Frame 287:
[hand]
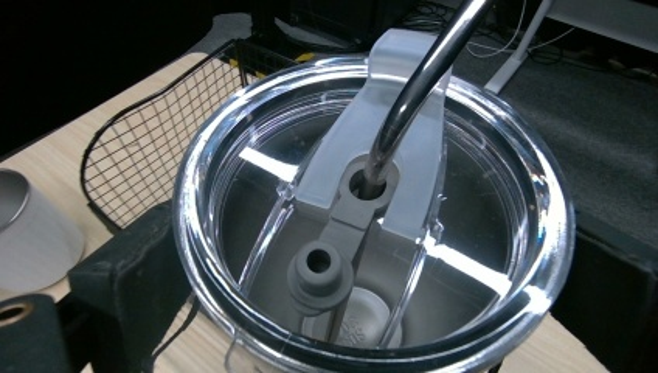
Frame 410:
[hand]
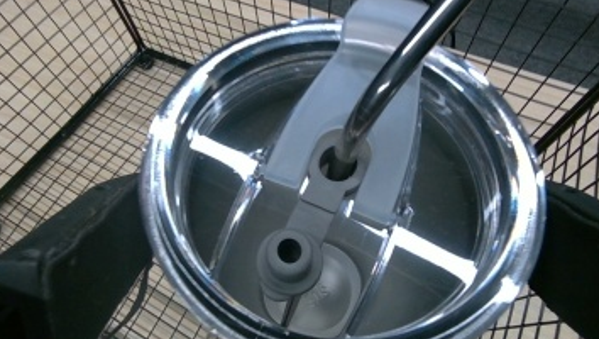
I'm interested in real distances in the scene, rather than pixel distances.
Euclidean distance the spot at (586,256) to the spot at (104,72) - 365 millimetres.
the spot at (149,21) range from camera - 359 millimetres.
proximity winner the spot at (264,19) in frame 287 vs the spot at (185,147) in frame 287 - The spot at (185,147) in frame 287.
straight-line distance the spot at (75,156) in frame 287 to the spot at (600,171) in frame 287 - 1648 millimetres.
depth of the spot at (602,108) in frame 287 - 1546 millimetres.
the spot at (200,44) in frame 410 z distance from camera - 338 millimetres.
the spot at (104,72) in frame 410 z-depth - 330 millimetres.
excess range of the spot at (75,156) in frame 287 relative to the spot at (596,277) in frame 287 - 384 millimetres.
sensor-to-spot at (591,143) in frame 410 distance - 277 millimetres.
